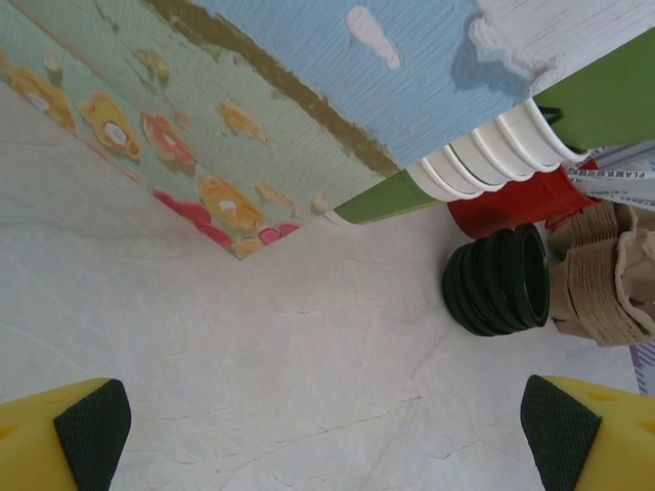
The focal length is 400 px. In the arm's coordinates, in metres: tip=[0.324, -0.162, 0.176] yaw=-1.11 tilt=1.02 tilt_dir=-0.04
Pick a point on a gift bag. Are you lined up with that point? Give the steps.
Gift bag: at (308, 92)
Going straight down, the gripper lands at: (141, 407)
Error right in the image: about 0.002 m
Error up in the image: about 0.101 m
Image right, in the arm's axes = (cos(yaw), sin(yaw)) = (cos(-1.11), sin(-1.11)) = (0.445, -0.896)
Image up, in the arm's axes = (-sin(yaw), cos(yaw)) = (0.896, 0.445)
Move = error right * image right + error up * image up = 0.002 * (0.445, -0.896) + 0.101 * (0.896, 0.445) = (0.091, 0.043) m
New position = tip + move = (0.324, -0.162) + (0.091, 0.043) = (0.415, -0.119) m
Distance to move = sqrt(0.091^2 + 0.043^2) = 0.101 m
Lined up (within 0.02 m)? 0.101 >= 0.02, so no
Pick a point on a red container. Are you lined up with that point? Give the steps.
Red container: at (522, 199)
Going straight down, the gripper lands at: (141, 407)
Error right in the image: about 0.289 m
Error up in the image: about 0.178 m
Image right, in the arm's axes = (cos(yaw), sin(yaw)) = (cos(-1.11), sin(-1.11)) = (0.445, -0.896)
Image up, in the arm's axes = (-sin(yaw), cos(yaw)) = (0.896, 0.445)
Move = error right * image right + error up * image up = 0.289 * (0.445, -0.896) + 0.178 * (0.896, 0.445) = (0.288, -0.180) m
New position = tip + move = (0.324, -0.162) + (0.288, -0.180) = (0.612, -0.342) m
Distance to move = sqrt(0.288^2 + (-0.180)^2) = 0.340 m
Lined up (within 0.02 m)? 0.340 >= 0.02, so no
